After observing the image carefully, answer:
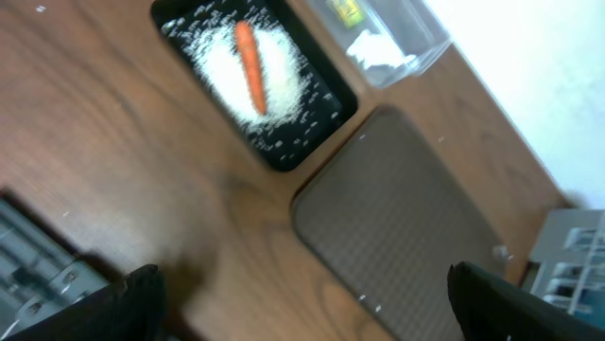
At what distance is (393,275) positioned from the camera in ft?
1.652

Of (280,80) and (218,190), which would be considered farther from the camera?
(280,80)

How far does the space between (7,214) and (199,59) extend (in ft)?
0.911

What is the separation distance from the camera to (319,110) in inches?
19.36

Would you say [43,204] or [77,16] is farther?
[77,16]

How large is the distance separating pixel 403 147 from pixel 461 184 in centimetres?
15.6

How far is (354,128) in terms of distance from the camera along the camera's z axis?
51.9cm

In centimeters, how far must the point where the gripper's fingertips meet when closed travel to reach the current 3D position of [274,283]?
35.3

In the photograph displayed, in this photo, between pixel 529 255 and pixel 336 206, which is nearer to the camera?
pixel 336 206

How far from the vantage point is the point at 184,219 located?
1.279ft

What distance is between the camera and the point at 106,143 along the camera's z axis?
0.367 meters

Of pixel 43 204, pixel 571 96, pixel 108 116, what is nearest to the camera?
pixel 43 204

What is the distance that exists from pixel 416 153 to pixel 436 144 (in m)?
0.059

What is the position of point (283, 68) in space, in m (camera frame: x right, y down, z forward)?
(-0.033, -0.158, 0.475)

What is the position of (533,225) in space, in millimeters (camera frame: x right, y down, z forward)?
(511, 122, 679)

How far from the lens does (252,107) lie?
1.460 ft

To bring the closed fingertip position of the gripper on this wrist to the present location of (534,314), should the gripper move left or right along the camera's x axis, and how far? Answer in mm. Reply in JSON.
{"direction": "right", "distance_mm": 48}

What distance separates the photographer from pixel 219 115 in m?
0.428

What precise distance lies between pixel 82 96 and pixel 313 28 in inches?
13.81

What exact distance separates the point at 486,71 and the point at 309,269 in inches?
22.61

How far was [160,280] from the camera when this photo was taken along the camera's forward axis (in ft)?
0.321

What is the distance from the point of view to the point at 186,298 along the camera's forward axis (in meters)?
0.377

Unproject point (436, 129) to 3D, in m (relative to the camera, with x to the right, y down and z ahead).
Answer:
(0.258, -0.082, 0.600)

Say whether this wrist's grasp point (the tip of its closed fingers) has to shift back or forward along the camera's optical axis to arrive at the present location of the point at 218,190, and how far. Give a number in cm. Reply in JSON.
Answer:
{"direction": "forward", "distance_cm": 31.7}

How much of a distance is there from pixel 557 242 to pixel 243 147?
67.6 centimetres

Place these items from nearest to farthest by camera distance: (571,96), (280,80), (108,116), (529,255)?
(108,116)
(280,80)
(571,96)
(529,255)

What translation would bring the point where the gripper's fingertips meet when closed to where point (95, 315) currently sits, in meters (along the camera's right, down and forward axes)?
(-0.047, -0.001, -0.025)
